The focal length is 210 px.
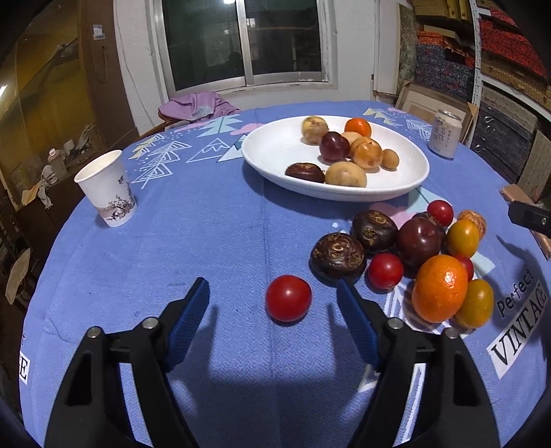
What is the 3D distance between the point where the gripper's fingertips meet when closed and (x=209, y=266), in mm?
67

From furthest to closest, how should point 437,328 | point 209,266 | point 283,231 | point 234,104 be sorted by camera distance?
point 234,104 > point 283,231 > point 209,266 > point 437,328

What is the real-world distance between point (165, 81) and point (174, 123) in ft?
1.565

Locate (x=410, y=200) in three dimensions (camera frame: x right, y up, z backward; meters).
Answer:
(0.163, 0.031, -0.212)

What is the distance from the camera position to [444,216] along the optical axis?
16.0 cm

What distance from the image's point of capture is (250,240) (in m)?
0.189

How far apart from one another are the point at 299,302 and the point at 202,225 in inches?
5.25

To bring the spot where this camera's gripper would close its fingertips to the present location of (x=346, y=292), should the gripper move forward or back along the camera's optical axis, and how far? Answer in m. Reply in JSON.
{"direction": "back", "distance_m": 0.033}

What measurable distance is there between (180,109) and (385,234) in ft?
3.653

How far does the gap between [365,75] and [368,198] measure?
1.511m

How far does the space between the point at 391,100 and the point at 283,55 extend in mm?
864

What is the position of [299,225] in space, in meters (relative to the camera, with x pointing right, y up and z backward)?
(0.026, 0.002, -0.198)

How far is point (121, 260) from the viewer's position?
181 millimetres

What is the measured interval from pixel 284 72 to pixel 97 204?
4.726ft

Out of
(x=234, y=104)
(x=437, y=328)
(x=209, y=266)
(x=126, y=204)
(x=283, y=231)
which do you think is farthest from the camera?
(x=234, y=104)

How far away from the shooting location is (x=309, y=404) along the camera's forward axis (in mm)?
91

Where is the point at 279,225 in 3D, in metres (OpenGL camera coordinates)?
(0.007, 0.002, -0.200)

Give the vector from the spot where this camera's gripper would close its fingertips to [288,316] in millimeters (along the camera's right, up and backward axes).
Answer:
(10, -19, 9)

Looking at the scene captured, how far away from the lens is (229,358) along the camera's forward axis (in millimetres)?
116

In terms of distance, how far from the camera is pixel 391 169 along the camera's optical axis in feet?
0.816

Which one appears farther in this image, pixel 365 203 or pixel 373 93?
pixel 373 93

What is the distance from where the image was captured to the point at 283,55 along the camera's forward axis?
1.085 meters

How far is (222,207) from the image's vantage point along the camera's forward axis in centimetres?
22.8

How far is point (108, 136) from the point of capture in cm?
79.1

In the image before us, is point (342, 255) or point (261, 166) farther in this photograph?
point (261, 166)

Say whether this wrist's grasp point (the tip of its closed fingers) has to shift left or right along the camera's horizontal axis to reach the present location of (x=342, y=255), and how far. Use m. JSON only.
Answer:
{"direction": "right", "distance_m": 0.050}

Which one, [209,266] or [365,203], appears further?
[365,203]
